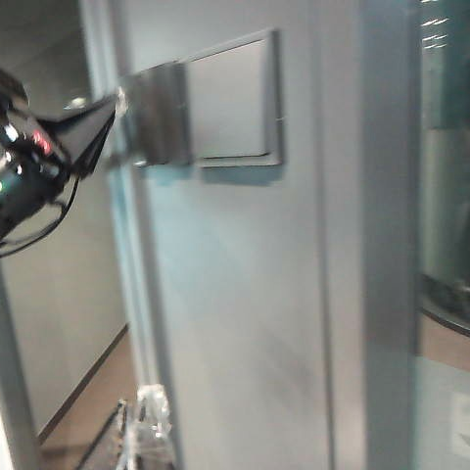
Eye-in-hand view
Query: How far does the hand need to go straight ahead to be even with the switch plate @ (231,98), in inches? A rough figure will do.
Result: 10 inches
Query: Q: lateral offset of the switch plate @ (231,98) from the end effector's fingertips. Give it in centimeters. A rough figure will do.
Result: right: 4 centimeters
